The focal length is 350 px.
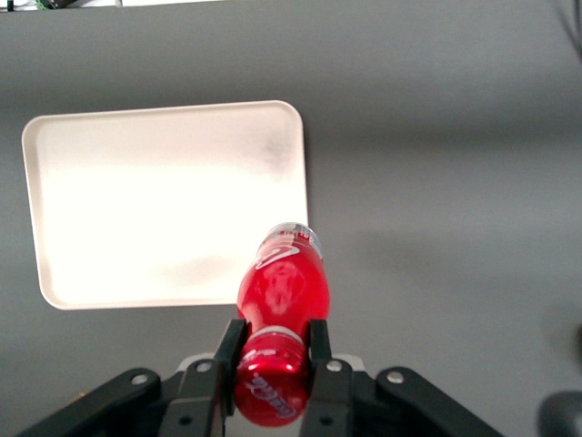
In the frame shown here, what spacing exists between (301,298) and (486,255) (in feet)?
1.349

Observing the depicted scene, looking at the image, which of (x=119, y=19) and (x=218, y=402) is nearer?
(x=218, y=402)

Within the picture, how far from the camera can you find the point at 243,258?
1.572 feet

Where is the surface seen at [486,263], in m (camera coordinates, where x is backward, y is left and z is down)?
(-0.476, -0.262, 0.061)

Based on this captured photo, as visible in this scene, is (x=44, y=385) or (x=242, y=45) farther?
(x=44, y=385)

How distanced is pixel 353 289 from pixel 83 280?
1.242ft

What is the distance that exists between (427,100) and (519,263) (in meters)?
0.254

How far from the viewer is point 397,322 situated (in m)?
0.487

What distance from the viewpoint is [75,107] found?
466mm

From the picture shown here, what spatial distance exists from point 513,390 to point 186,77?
62.5cm

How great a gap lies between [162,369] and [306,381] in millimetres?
463

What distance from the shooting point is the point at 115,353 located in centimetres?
50.0

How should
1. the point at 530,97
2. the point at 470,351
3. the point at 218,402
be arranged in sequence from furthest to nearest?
the point at 470,351, the point at 530,97, the point at 218,402

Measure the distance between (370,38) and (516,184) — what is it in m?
0.272

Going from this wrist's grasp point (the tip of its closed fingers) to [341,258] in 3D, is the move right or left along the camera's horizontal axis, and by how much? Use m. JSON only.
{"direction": "right", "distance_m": 0.072}

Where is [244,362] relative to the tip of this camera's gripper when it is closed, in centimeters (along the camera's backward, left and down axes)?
(3.9, 0.7, -0.6)

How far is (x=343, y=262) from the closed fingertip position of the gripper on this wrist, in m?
0.333

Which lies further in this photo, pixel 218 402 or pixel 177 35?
pixel 177 35

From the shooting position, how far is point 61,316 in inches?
19.52

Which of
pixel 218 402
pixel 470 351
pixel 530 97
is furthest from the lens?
pixel 470 351

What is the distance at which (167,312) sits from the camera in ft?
1.615

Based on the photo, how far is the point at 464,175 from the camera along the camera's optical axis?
0.464 metres

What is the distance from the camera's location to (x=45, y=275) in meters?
0.489

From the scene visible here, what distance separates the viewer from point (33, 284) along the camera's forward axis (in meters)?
0.492

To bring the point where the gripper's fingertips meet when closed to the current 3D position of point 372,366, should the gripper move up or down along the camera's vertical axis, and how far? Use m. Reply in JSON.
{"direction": "down", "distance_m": 0.156}

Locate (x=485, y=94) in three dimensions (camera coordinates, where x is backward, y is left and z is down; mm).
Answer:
(-454, -248, -163)

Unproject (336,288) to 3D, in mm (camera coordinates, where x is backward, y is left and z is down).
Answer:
(-483, -57, 95)
